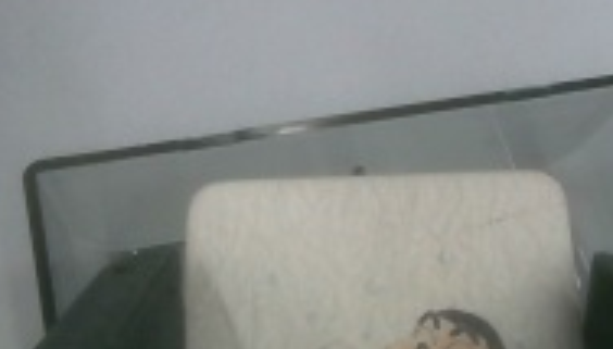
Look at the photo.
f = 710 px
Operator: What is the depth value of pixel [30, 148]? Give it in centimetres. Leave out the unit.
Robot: 17.2
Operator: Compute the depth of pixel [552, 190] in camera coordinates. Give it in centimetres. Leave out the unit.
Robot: 9.3
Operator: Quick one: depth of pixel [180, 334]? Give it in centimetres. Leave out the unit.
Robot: 8.7
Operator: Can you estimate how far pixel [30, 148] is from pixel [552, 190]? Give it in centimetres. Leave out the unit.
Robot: 12.6
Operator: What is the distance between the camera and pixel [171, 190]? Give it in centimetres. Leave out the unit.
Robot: 13.9
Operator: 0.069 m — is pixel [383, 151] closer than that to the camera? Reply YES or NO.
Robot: NO.
